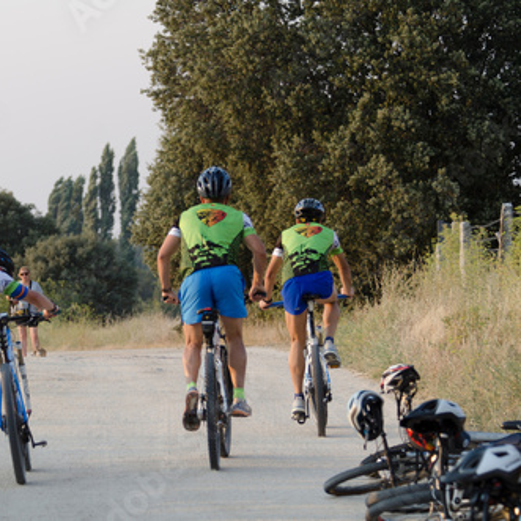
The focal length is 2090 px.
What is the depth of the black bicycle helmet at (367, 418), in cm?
1147.7
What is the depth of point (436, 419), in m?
10.437
